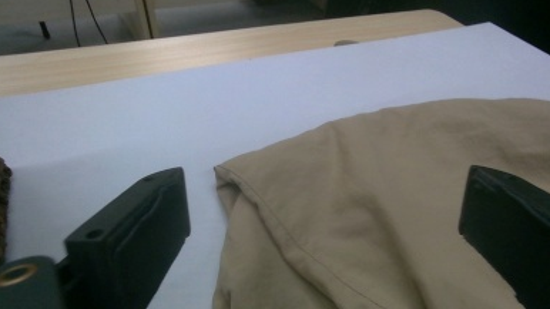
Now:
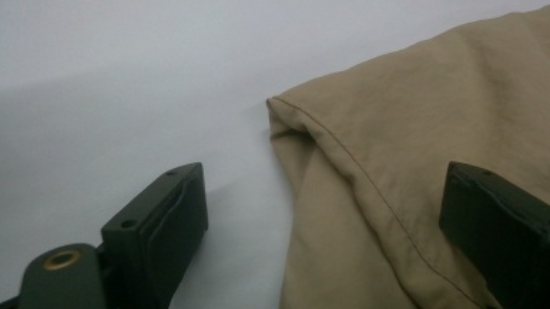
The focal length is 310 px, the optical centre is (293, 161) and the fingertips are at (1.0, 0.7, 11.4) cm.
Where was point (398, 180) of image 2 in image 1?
[292, 212]
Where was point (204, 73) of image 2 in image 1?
[174, 151]
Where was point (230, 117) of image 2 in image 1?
[191, 177]
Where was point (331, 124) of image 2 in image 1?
[246, 177]
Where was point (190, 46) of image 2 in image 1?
[165, 134]
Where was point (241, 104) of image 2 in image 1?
[197, 169]
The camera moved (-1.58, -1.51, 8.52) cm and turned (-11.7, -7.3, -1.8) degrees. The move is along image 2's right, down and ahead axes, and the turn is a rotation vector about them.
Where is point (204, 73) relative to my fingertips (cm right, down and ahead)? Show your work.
Match in image 1: (174, 151)
Lens distortion: small
Corrected for the turn = (174, 151) rotated by (11.7, 7.3, 1.8) degrees = (216, 85)
Shift in x = 216 − 204 = 12 px
Pixels from centre = 216 − 293 = -77 px
Depth = (focal length × move right − pixels from centre × move ahead) / shift = (310 × (-1.58) − (-77) × 8.52) / 12 = (-489.8 − (-656.04)) / 12 = 166.24 / 12 = 13.9 cm
Right of the camera = (x − centre x) × depth / focal length = (204 − 293) × 13.9 / 310 = -4.0 cm
Down from the camera = (y − centre y) × depth / focal length = (73 − 161) × 13.9 / 310 = -3.9 cm
From the fingertips = (right, down, depth) − fingertips = (-4.0, -3.9, 13.9) − (1.0, 0.7, 11.4) = (-5.0, -4.6, 2.5) cm
Between the fingers? no
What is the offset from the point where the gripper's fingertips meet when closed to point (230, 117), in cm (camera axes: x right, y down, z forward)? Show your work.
Match in image 1: (191, 177)
Lens distortion: small
Corrected for the turn = (191, 177) rotated by (11.7, 7.3, 1.8) degrees = (233, 111)
Shift in y = 111 − 117 = -6 px, too small to triangulate
Depth ≈ 12.4 cm
Right of the camera = (x − centre x) × depth / focal length = (230 − 293) × 12.4 / 310 = -2.5 cm
Down from the camera = (y − centre y) × depth / focal length = (117 − 161) × 12.4 / 310 = -1.8 cm
From the fingertips = (right, down, depth) − fingertips = (-2.5, -1.8, 12.4) − (1.0, 0.7, 11.4) = (-3.5, -2.5, 1.0) cm
Between the fingers? no
